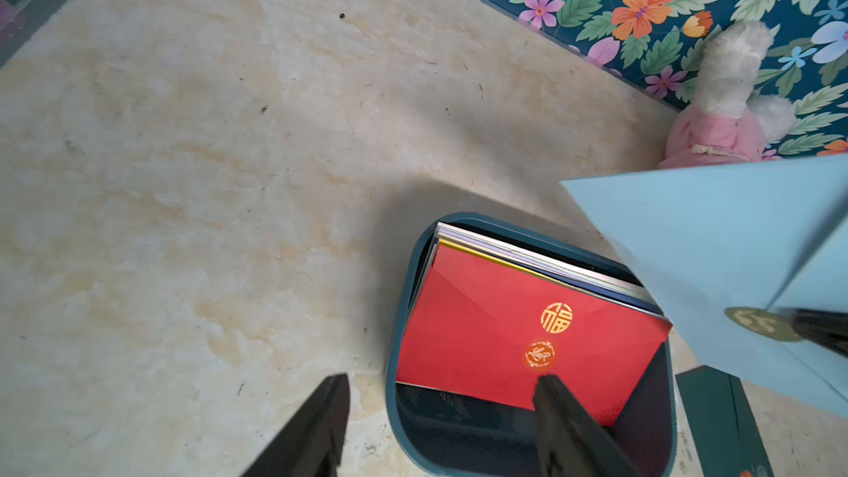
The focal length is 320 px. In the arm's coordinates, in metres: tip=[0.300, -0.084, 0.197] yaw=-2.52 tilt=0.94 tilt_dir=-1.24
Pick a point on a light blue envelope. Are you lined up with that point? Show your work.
Light blue envelope: at (725, 242)
Where the gripper would land, going straight down: (361, 371)
Gap right in the image ≈ 0.100 m
Gap up in the image ≈ 0.045 m
Image right, in the arm's axes = (cos(yaw), sin(yaw)) = (cos(-2.52), sin(-2.52)) = (-0.813, -0.582)
Image up, in the arm's axes = (-sin(yaw), cos(yaw)) = (0.582, -0.813)
Move = gap right × image right + gap up × image up = 0.100 × (-0.813, -0.582) + 0.045 × (0.582, -0.813) = (-0.055, -0.095) m
New position = tip + move = (0.300, -0.084) + (-0.055, -0.095) = (0.245, -0.179) m
Length of the move = √((-0.055)² + (-0.095)²) = 0.110 m
Lined up (within 0.02 m)? 0.110 ≥ 0.02, so no
